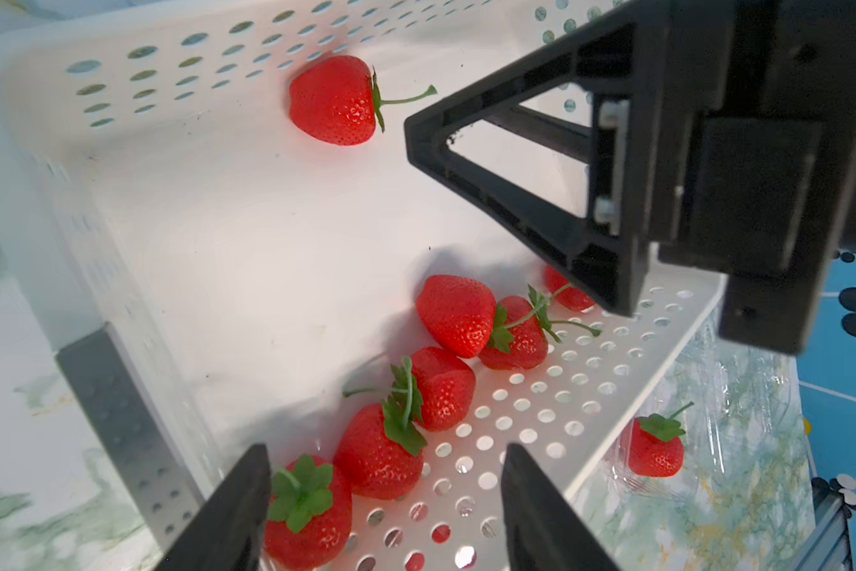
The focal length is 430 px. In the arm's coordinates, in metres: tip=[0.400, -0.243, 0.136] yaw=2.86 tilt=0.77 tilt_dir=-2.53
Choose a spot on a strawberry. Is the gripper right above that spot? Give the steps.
Strawberry: at (338, 102)
Where the gripper would land: (241, 371)
Error right in the image ≈ 0.033 m
Error up in the image ≈ 0.115 m
Image right, in the arm's axes = (cos(yaw), sin(yaw)) = (cos(2.86), sin(2.86)) = (-0.961, 0.278)
Image up, in the arm's axes = (-sin(yaw), cos(yaw)) = (-0.278, -0.961)
Move = error right × image right + error up × image up = 0.033 × (-0.961, 0.278) + 0.115 × (-0.278, -0.961) = (-0.064, -0.101) m
New position = tip + move = (0.400, -0.243) + (-0.064, -0.101) = (0.336, -0.344) m
Distance to move = √((-0.064)² + (-0.101)²) = 0.120 m
Lined up (within 0.02 m)? 0.120 ≥ 0.02, so no
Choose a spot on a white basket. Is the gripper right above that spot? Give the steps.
White basket: at (253, 246)
Where the gripper would land: (241, 371)
Error right in the image ≈ 0.003 m
Error up in the image ≈ 0.053 m
Image right, in the arm's axes = (cos(yaw), sin(yaw)) = (cos(2.86), sin(2.86)) = (-0.961, 0.278)
Image up, in the arm's axes = (-sin(yaw), cos(yaw)) = (-0.278, -0.961)
Move = error right × image right + error up × image up = 0.003 × (-0.961, 0.278) + 0.053 × (-0.278, -0.961) = (-0.018, -0.050) m
New position = tip + move = (0.400, -0.243) + (-0.018, -0.050) = (0.382, -0.293) m
Distance to move = √((-0.018)² + (-0.050)²) = 0.053 m
Lined up (within 0.02 m)? 0.053 ≥ 0.02, so no
